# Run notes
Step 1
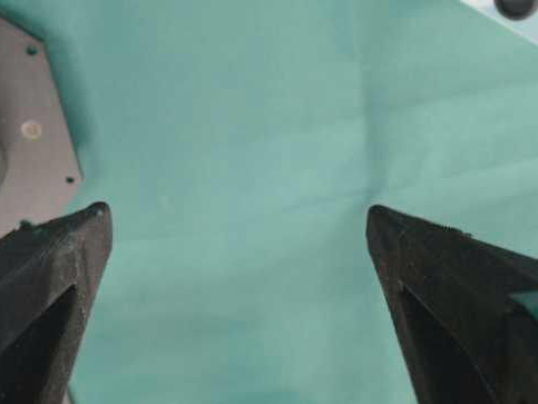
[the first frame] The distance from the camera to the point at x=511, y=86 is 46.7 cm.
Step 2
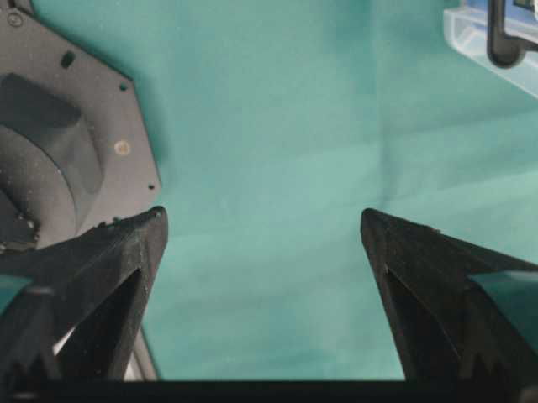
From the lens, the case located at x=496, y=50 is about 31.2 cm away.
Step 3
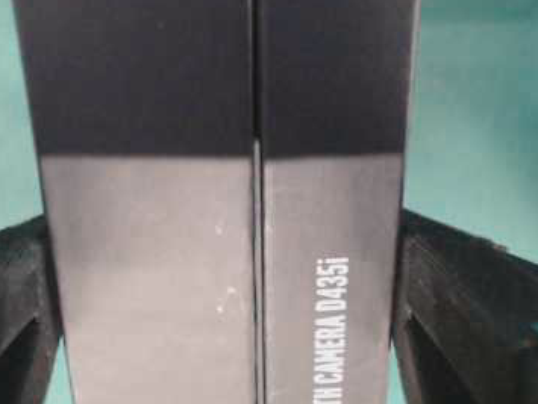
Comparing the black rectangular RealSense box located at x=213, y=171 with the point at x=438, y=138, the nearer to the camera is the black rectangular RealSense box located at x=213, y=171.
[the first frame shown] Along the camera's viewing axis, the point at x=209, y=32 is 41.4 cm out.
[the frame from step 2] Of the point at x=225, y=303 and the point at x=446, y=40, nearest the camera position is the point at x=446, y=40.
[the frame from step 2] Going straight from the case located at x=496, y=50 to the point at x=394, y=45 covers 10.4 cm.
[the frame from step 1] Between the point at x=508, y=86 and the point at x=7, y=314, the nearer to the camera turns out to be the point at x=7, y=314.
